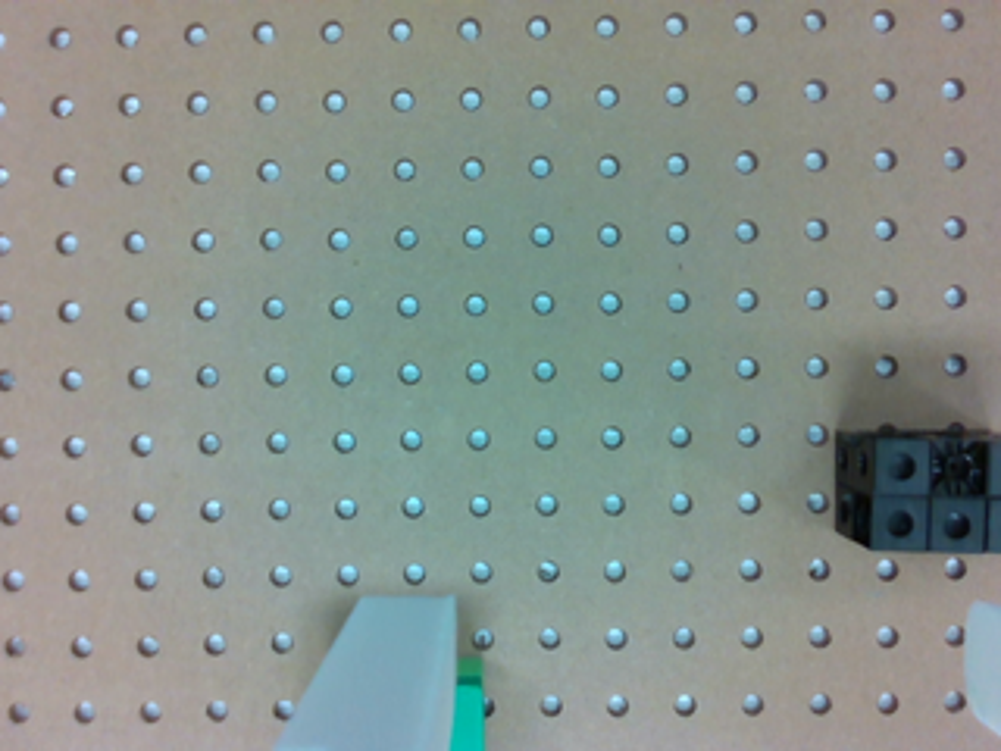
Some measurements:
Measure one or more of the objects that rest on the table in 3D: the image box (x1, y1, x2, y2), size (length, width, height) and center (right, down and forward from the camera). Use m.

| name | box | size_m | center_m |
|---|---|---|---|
| black plastic block | [835, 485, 873, 544] | [0.017, 0.005, 0.026] | [0.126, 0.049, 0.348] |
| black plastic block | [835, 432, 873, 488] | [0.019, 0.005, 0.028] | [0.126, 0.030, 0.347] |

